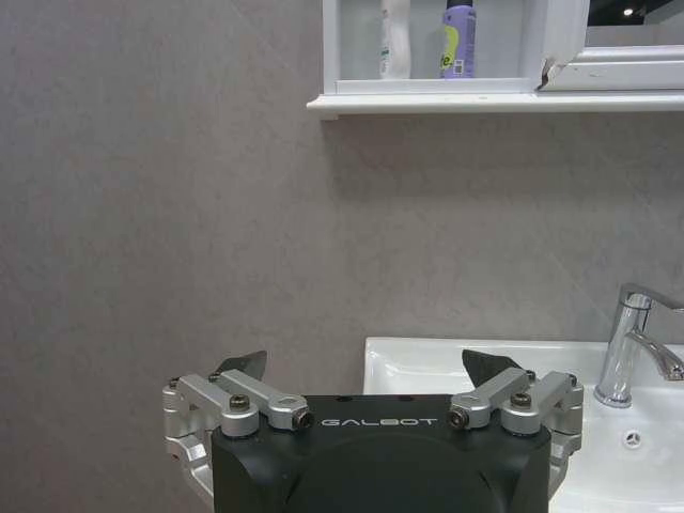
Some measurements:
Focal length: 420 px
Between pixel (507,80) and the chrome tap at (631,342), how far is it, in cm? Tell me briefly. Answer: Pixel (507,80) lies at a distance from the chrome tap at (631,342) of about 42 cm.
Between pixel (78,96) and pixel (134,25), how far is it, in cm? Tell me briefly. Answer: Pixel (78,96) lies at a distance from pixel (134,25) of about 15 cm.
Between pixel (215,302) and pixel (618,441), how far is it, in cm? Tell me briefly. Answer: Pixel (215,302) lies at a distance from pixel (618,441) of about 68 cm.
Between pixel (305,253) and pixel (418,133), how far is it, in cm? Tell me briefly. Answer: Pixel (305,253) lies at a distance from pixel (418,133) of about 27 cm.
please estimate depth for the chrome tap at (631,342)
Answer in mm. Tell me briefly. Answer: Measured from the camera, the chrome tap at (631,342) is 618 mm away.
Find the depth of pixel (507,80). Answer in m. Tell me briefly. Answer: The depth of pixel (507,80) is 0.54 m.
